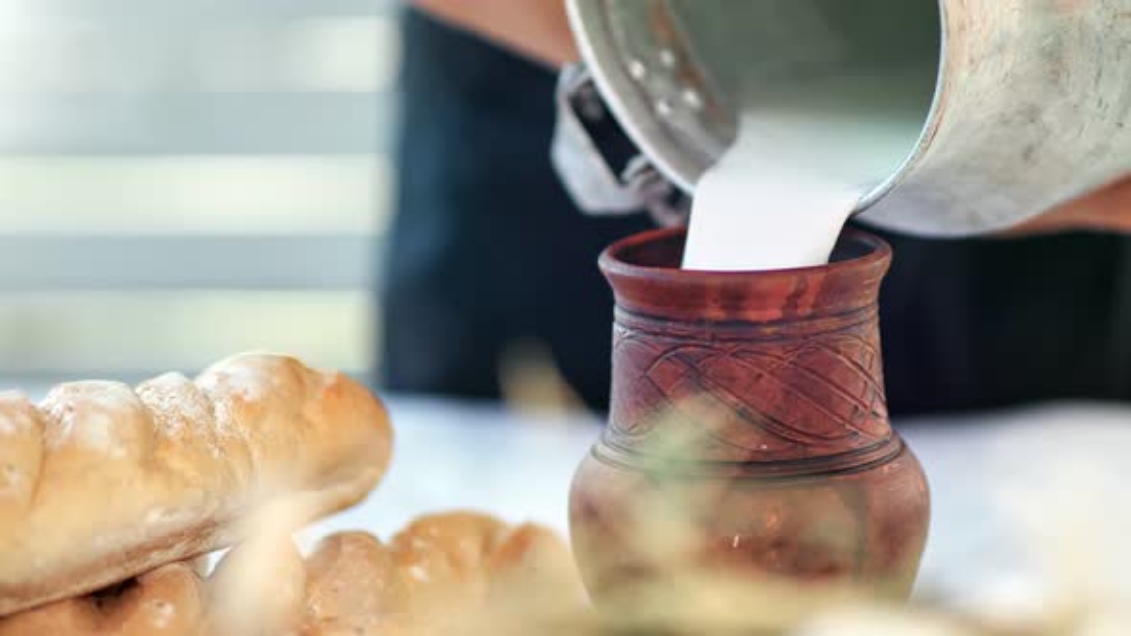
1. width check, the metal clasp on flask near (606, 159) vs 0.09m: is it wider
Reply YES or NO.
NO
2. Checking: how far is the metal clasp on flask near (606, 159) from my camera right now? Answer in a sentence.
Seen from the camera, the metal clasp on flask near (606, 159) lies at a depth of 1.036m.
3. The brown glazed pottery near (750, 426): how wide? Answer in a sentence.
The brown glazed pottery near (750, 426) has a width of 0.133m.
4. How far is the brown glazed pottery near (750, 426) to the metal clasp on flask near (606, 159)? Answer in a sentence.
A string stretched from the brown glazed pottery near (750, 426) to the metal clasp on flask near (606, 159) would measure 0.209m.
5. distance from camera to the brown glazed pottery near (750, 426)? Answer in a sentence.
In this image, the depth of the brown glazed pottery near (750, 426) is roughly 0.863m.
